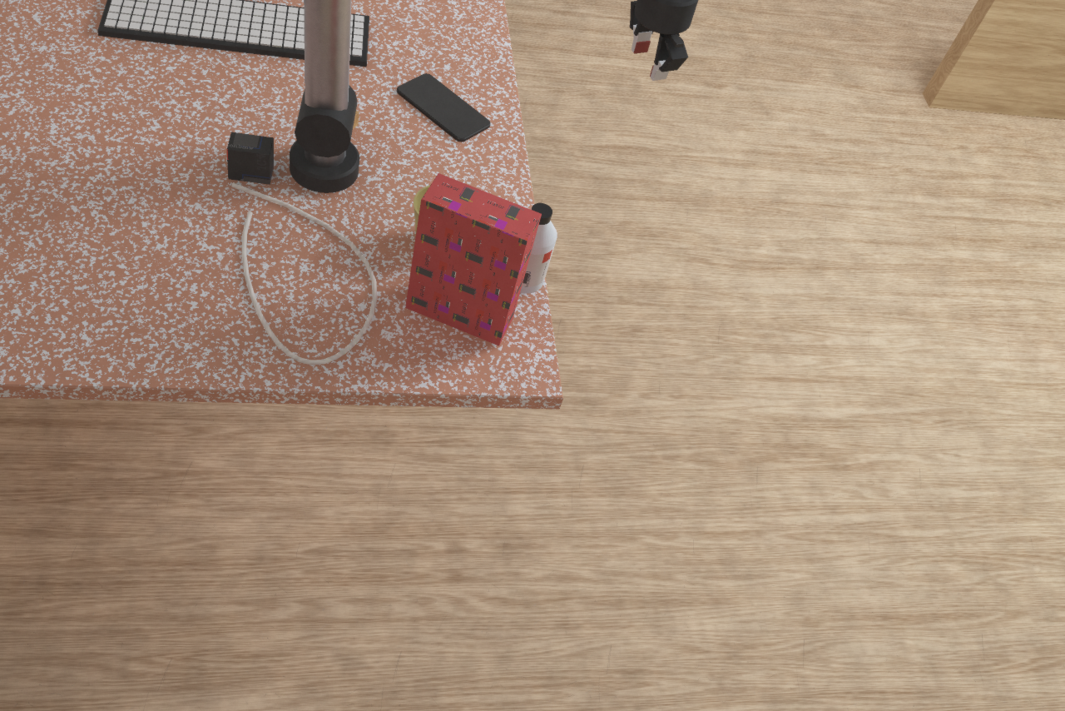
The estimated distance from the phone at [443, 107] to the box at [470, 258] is 1.6 ft.
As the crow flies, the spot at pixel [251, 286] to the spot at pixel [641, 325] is 3.7 ft.
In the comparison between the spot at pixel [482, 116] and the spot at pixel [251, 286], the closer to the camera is the spot at pixel [251, 286].
